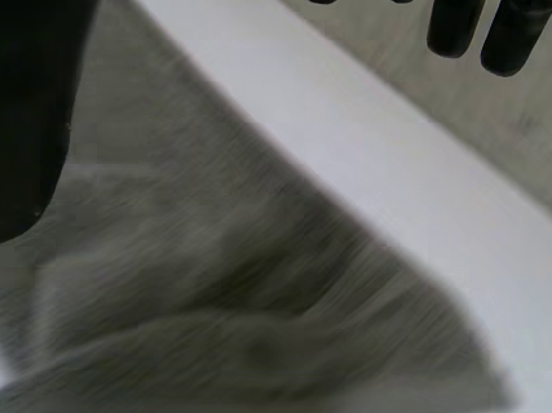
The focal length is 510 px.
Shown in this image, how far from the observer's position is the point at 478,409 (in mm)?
313

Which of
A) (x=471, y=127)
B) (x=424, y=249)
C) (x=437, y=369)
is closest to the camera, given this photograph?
(x=437, y=369)

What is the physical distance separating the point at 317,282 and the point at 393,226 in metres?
0.127

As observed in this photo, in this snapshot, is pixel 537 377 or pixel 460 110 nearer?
pixel 537 377

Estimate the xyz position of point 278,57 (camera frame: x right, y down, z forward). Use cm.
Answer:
(0.3, -18.0, 60.6)

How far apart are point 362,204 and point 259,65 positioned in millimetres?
225

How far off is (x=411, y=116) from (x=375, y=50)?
120 millimetres

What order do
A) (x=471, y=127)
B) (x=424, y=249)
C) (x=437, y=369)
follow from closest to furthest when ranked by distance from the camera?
(x=437, y=369) → (x=424, y=249) → (x=471, y=127)

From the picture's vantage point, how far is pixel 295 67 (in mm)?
605

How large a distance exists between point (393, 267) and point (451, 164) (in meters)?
0.269

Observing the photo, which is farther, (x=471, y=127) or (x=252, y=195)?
(x=471, y=127)

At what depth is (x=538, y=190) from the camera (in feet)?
2.074

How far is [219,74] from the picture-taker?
50.2 centimetres

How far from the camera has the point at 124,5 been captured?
0.530 meters

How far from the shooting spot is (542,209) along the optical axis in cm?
62.7

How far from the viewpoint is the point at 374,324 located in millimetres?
323

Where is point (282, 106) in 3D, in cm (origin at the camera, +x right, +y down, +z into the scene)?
(0.7, -10.1, 50.9)

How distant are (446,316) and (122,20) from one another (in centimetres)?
40.8

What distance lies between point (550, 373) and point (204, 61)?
0.410 m

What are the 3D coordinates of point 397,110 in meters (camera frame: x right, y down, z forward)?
(0.160, -0.126, 0.657)

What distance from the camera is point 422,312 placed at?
354mm

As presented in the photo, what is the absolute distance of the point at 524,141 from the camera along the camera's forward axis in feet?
2.056
